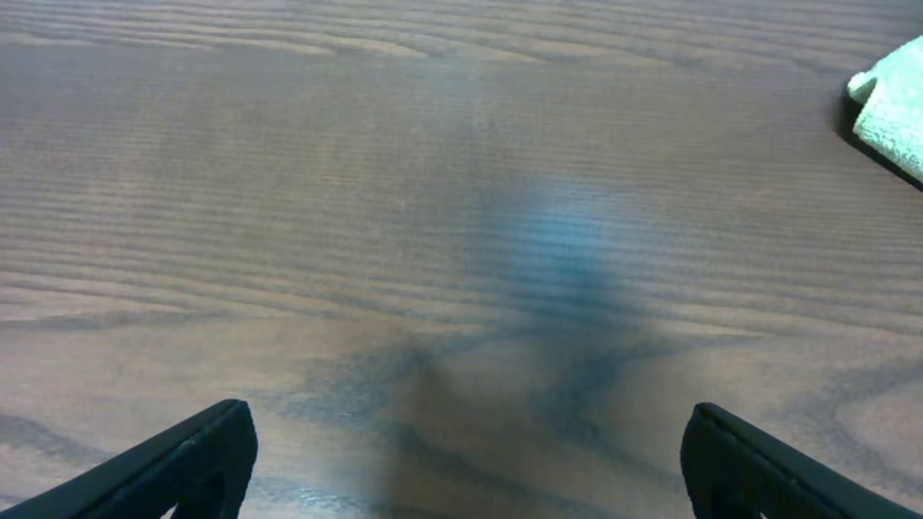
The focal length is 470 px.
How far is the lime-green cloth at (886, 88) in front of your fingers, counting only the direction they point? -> 8 in
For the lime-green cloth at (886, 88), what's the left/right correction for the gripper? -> Right: 9 in
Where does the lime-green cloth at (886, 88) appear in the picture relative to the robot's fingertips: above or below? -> Above
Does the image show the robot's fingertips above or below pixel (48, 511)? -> Above
